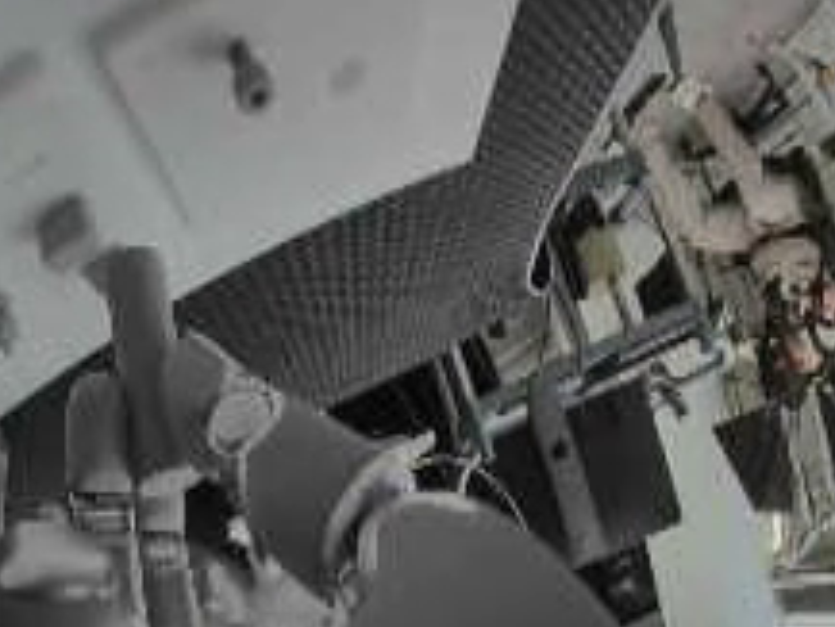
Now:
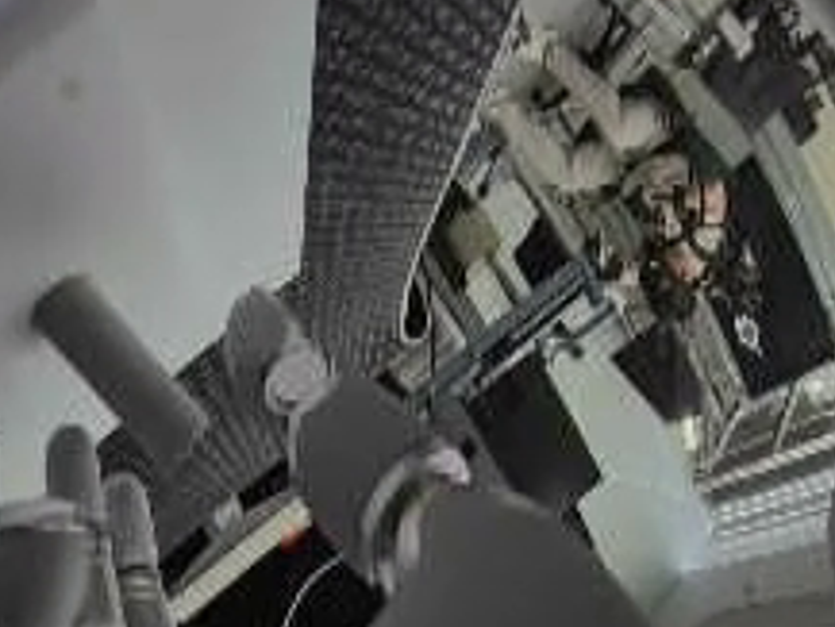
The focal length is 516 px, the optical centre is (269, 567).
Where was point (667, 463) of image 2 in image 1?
[747, 551]
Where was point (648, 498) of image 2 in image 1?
[720, 570]
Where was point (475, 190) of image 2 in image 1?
[608, 209]
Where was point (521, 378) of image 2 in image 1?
[621, 400]
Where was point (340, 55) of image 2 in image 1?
[531, 7]
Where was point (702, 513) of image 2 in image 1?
[771, 613]
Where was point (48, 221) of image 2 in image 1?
[358, 26]
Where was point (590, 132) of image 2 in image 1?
[730, 195]
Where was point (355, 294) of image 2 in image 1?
[499, 218]
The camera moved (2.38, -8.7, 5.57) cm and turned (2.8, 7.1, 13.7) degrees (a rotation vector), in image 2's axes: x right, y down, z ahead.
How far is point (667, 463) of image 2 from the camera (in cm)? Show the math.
In image 1: (747, 551)
Lens distortion: too large to triangulate
Depth ≈ 288.8 cm
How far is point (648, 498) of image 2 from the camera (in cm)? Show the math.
In image 1: (720, 570)
Lens distortion: too large to triangulate
Depth ≈ 299.9 cm
